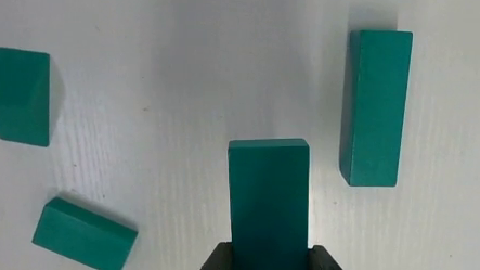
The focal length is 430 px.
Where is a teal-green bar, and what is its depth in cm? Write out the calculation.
Position in the image: (269, 210)
Edge pixels: (233, 245), (306, 245)
Apparent size = 306 - 233 = 73 px
Actual size ≈ 2.4 cm
Depth = focal length * actual size / apparent size = 430 * 2.4 / 73 = 14.1 cm
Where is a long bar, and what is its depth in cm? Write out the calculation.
Position in the image: (376, 107)
Edge pixels: (365, 186), (381, 27)
Apparent size = sqrt((381 - 365)^2 + (186 - 27)^2) = 160 px
Actual size ≈ 7.6 cm
Depth = focal length * actual size / apparent size = 430 * 7.6 / 160 = 20.4 cm
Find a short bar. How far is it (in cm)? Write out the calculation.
Position in the image: (85, 235)
Edge pixels: (40, 218), (128, 254)
Apparent size = sqrt((128 - 40)^2 + (254 - 218)^2) = 95 px
Actual size ≈ 5.0 cm
Depth = focal length * actual size / apparent size = 430 * 5.0 / 95 = 22.6 cm
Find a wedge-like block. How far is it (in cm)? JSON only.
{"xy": [15, 95], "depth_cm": 19.8}
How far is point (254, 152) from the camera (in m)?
0.133
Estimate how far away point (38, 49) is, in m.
0.209
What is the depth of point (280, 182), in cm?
13.6
